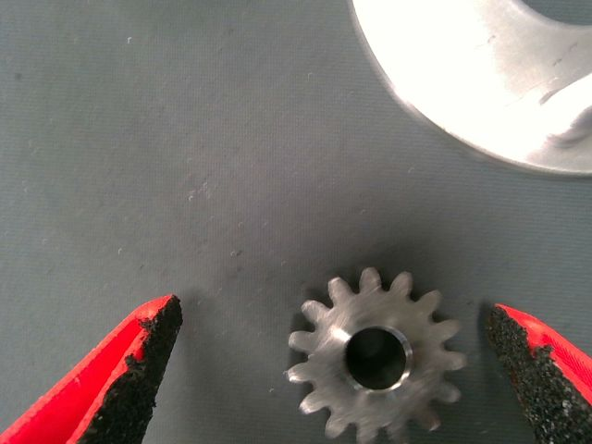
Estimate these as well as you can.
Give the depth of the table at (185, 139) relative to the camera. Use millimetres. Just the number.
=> 111
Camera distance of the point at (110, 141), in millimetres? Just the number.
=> 111
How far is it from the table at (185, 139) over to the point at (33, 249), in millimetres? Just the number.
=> 58
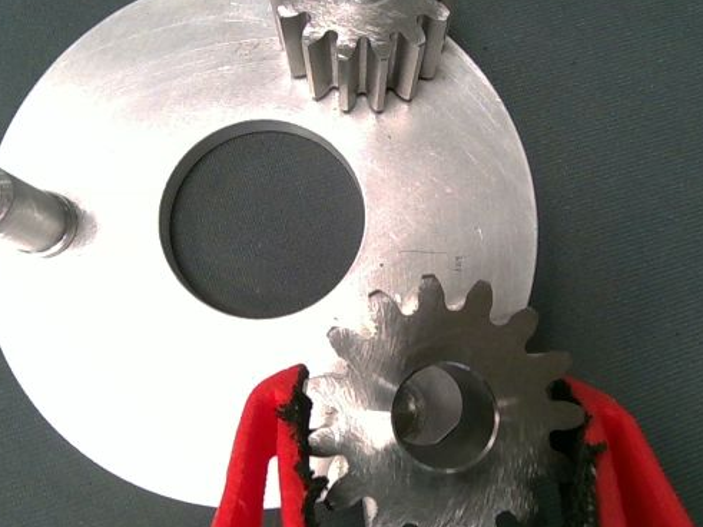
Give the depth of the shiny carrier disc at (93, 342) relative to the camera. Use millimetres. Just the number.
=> 130
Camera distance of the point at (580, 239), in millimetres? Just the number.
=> 138
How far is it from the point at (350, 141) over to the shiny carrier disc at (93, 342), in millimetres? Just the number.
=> 76
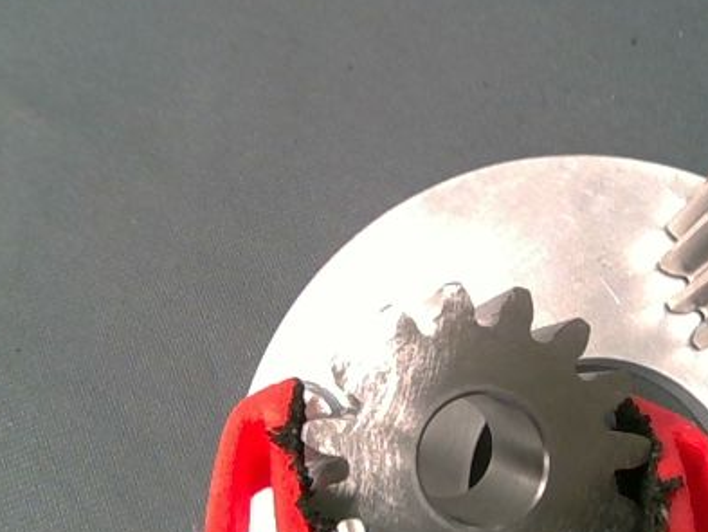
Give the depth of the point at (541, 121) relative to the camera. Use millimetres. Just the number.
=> 146
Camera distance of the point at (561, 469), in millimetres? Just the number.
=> 79
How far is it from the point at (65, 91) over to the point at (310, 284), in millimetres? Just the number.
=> 69
